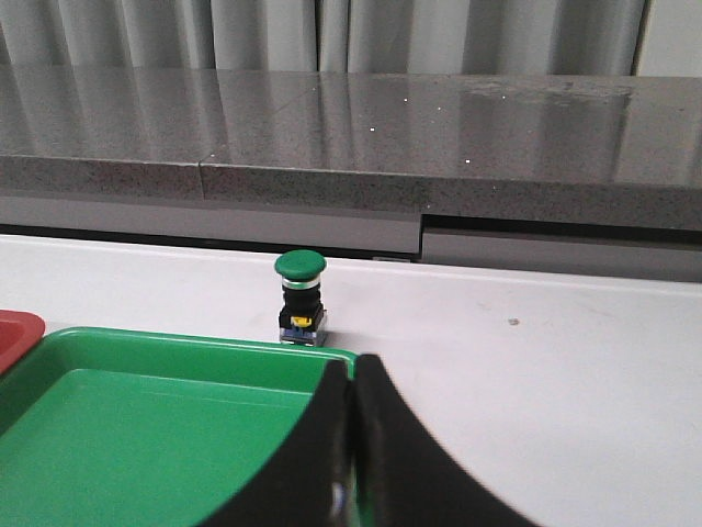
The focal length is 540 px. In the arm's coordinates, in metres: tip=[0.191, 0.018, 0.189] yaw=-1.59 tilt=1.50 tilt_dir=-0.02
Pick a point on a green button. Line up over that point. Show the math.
Green button: pixel (298, 266)
Spot straight below the gripper: below the picture
Offset right in the picture: about -0.040 m
Offset up in the picture: about 0.259 m
Picture right, in the arm's axes = (cos(yaw), sin(yaw)) = (cos(-1.59), sin(-1.59)) = (-0.019, -1.000)
Picture up, in the arm's axes = (-sin(yaw), cos(yaw)) = (1.000, -0.019)
Move = offset right * picture right + offset up * picture up = -0.040 * (-0.019, -1.000) + 0.259 * (1.000, -0.019) = (0.260, 0.035) m
New position = tip + move = (0.191, 0.018) + (0.260, 0.035) = (0.451, 0.053) m
Distance to move = sqrt(0.260^2 + 0.035^2) = 0.262 m
Lined up before the move (within 0.02 m)? 0.262 >= 0.02, so no
